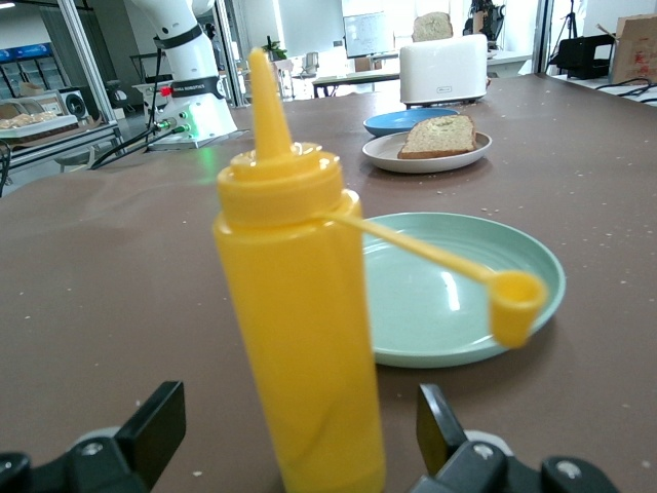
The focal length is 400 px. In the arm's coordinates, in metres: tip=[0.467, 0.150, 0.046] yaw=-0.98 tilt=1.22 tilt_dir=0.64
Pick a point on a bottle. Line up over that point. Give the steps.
Bottle: at (293, 262)
Going straight down, the gripper lands at: (304, 392)
Offset right in the picture ≈ 0.010 m, after correcting for the viewing angle (in raw pixels, the point is left of the landing spot)
Offset up in the picture ≈ -0.024 m, after correcting for the viewing angle (in raw pixels, the point is above the landing spot)
Picture right, in the arm's axes = (cos(yaw), sin(yaw)) = (cos(-0.98), sin(-0.98)) = (0.557, -0.830)
Picture up, in the arm's axes = (-sin(yaw), cos(yaw)) = (0.830, 0.557)
Move = offset right * picture right + offset up * picture up = 0.010 * (0.557, -0.830) + (-0.024) * (0.830, 0.557) = (-0.014, -0.022) m
Target = tip + move = (0.467, 0.150) + (-0.014, -0.022) = (0.453, 0.128) m
Distance to move = sqrt((-0.014)^2 + (-0.022)^2) = 0.026 m
Lined up before moving (within 0.02 m)? 0.026 >= 0.02, so no
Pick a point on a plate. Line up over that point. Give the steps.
Plate: at (427, 310)
Going straight down, the gripper lands at: (304, 392)
Offset right in the picture ≈ 0.075 m
Offset up in the picture ≈ 0.111 m
Picture right, in the arm's axes = (cos(yaw), sin(yaw)) = (cos(-0.98), sin(-0.98)) = (0.557, -0.830)
Picture up, in the arm's axes = (-sin(yaw), cos(yaw)) = (0.830, 0.557)
Move = offset right * picture right + offset up * picture up = 0.075 * (0.557, -0.830) + 0.111 * (0.830, 0.557) = (0.134, 0.000) m
Target = tip + move = (0.467, 0.150) + (0.134, 0.000) = (0.601, 0.150) m
Distance to move = sqrt(0.134^2 + 0.000^2) = 0.134 m
Lined up before moving (within 0.02 m)? 0.134 >= 0.02, so no
